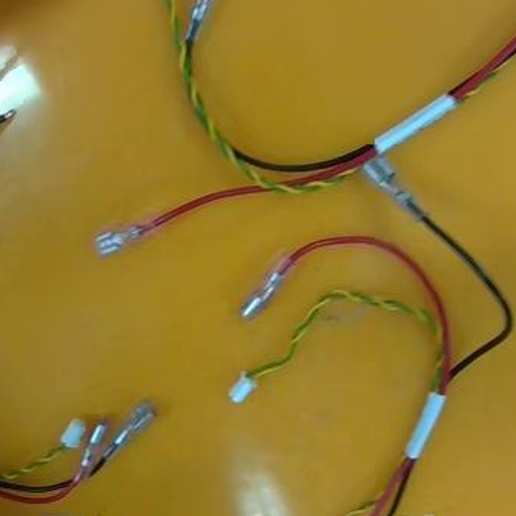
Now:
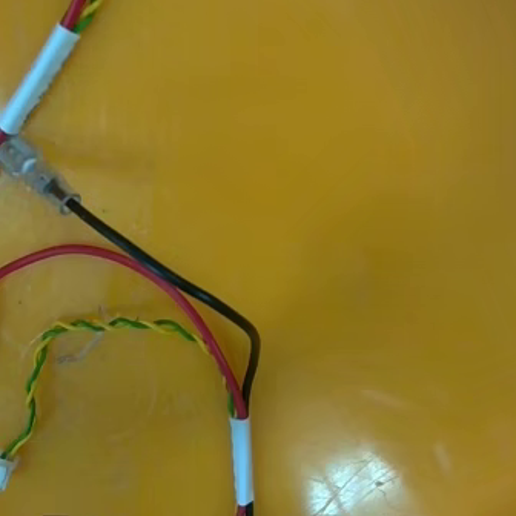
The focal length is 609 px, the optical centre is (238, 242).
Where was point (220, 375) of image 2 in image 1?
[438, 358]
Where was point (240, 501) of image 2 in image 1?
[410, 454]
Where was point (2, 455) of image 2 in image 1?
[247, 376]
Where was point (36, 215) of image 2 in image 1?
[361, 212]
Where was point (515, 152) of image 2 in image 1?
out of view
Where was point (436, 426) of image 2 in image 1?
out of view
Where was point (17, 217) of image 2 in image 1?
[348, 209]
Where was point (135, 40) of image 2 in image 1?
[486, 121]
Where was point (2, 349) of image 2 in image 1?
[287, 297]
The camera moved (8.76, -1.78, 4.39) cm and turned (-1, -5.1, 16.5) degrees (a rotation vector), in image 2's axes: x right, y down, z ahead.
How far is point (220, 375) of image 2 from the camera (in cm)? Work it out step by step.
In image 1: (438, 358)
Lens distortion: small
Corrected for the turn = (438, 358) rotated by (1, 5.1, -16.5) degrees = (523, 280)
Shift in x = 523 - 220 = 303 px
Pixels from centre = 523 - 238 = 285 px
Depth = (focal length * move right - pixels from centre * move ahead) / shift = (609 * 8.76 - 285 * 4.39) / 303 = (5334.84 - 1251.15) / 303 = 4083.69 / 303 = 13.5 cm
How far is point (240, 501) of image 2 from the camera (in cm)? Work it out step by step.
In image 1: (410, 454)
Lens distortion: small
Corrected for the turn = (410, 454) rotated by (1, 5.1, -16.5) degrees = (522, 382)
Shift in x = 522 - 240 = 282 px
Pixels from centre = 522 - 238 = 284 px
Depth = (focal length * move right - pixels from centre * move ahead) / shift = (609 * 8.76 - 284 * 4.39) / 282 = (5334.84 - 1246.76) / 282 = 4088.08 / 282 = 14.5 cm
